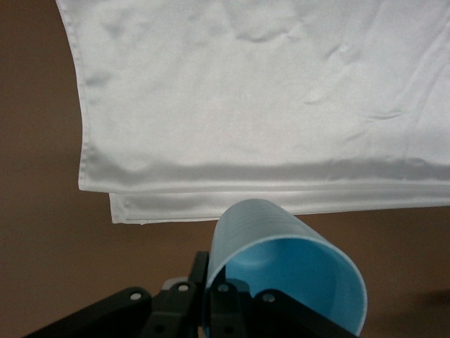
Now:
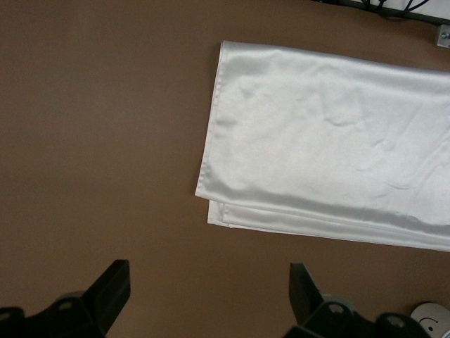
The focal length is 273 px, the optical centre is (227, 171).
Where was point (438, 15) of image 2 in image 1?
out of view
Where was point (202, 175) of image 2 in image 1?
[83, 161]
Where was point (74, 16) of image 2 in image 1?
out of view
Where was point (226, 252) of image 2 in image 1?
[147, 258]
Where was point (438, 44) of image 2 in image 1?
out of view
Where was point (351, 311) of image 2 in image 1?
on the gripper
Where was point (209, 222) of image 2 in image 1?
[114, 221]
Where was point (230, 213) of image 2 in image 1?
[132, 205]
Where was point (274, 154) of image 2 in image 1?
[176, 109]
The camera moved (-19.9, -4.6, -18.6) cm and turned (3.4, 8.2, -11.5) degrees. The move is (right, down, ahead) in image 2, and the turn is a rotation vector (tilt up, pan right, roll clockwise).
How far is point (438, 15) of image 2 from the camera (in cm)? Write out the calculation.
In image 1: out of view, so can't triangulate
Depth ≈ 52.6 cm
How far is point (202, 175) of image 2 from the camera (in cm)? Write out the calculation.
In image 1: (83, 161)
Lens distortion: small
Corrected for the turn = (83, 161) rotated by (-3.4, -8.2, 11.5) degrees = (33, 142)
Disparity in x = 33 - 202 = -169 px
Pixels from centre = 33 - 227 = -194 px
Depth = (focal length · move right - pixels from centre · move ahead) / disparity = (273 · (-19.9) - (-194) · (-18.6)) / (-169) = (-5432.7 - 3608.4) / (-169) = -9041.1 / (-169) = 53.5 cm
